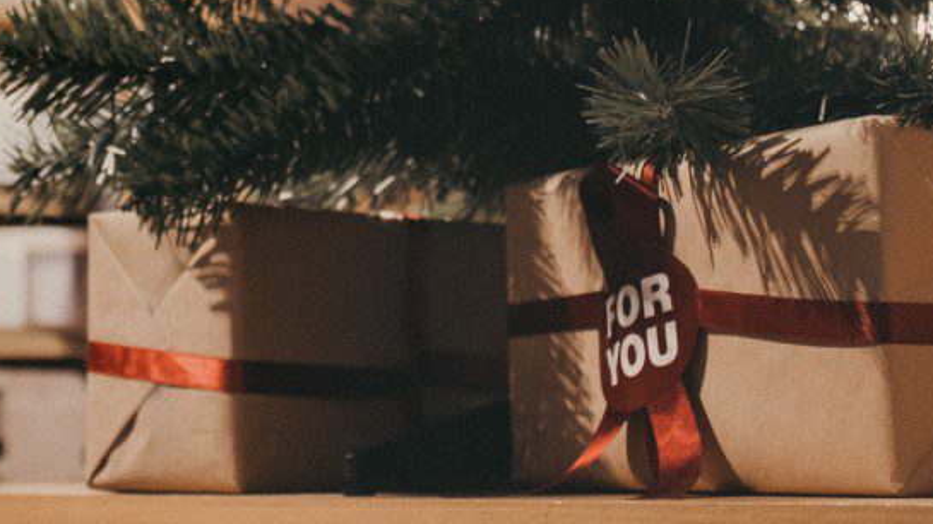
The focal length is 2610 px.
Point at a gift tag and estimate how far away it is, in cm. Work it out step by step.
Position in the image: (647, 331)
Opposite edges: (625, 411), (668, 254)
Size in the image = √((668 - 625)² + (411 - 254)²) = 163 px
Actual size ≈ 7.2 cm
Distance = focal length × actual size / size in the image = 2610 × 7.2 / 163 = 115.3 cm
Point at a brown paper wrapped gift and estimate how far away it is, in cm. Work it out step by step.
Position in the image: (281, 338)
Opposite edges: (89, 386), (500, 297)
Size in the image = √((500 - 89)² + (386 - 297)²) = 421 px
Actual size ≈ 20.6 cm
Distance = focal length × actual size / size in the image = 2610 × 20.6 / 421 = 127.7 cm
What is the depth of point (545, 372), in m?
1.196
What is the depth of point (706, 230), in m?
1.140
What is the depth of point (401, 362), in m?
1.292
